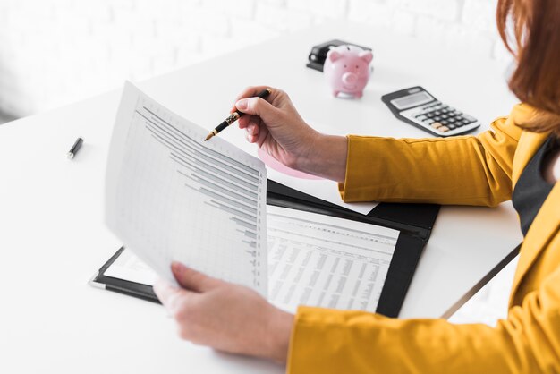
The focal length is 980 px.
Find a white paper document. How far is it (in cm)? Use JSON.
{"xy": [309, 261], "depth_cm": 91.0}
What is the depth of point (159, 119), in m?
0.925
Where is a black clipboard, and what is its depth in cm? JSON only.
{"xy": [379, 215], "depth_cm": 100.1}
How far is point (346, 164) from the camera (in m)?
1.034
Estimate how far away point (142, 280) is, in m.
0.877
